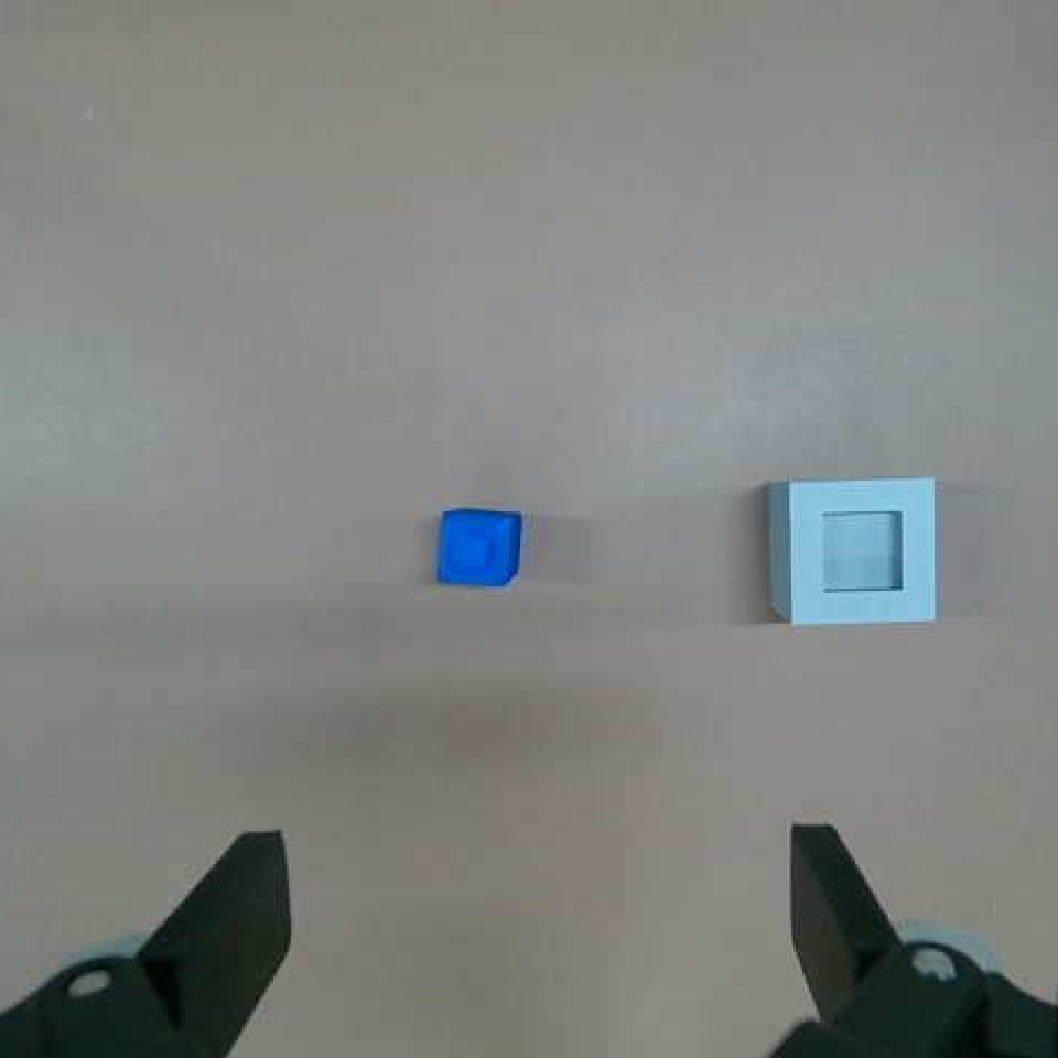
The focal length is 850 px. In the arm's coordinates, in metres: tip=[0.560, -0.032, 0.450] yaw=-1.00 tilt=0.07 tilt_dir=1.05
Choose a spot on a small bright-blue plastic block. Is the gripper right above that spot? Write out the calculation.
Small bright-blue plastic block: at (481, 541)
Going straight down, the gripper lands at: (611, 562)
Gap right in the image ≈ -0.078 m
Gap up in the image ≈ 0.023 m
Image right, in the arm's axes = (cos(yaw), sin(yaw)) = (cos(-1.00), sin(-1.00)) = (0.540, -0.841)
Image up, in the arm's axes = (-sin(yaw), cos(yaw)) = (0.841, 0.540)
Move = gap right × image right + gap up × image up = -0.078 × (0.540, -0.841) + 0.023 × (0.841, 0.540) = (-0.023, 0.078) m
Target = tip + move = (0.560, -0.032) + (-0.023, 0.078) = (0.537, 0.046) m
Length of the move = √((-0.023)² + 0.078²) = 0.081 m
Lined up (within 0.02 m)? 0.081 ≥ 0.02, so no
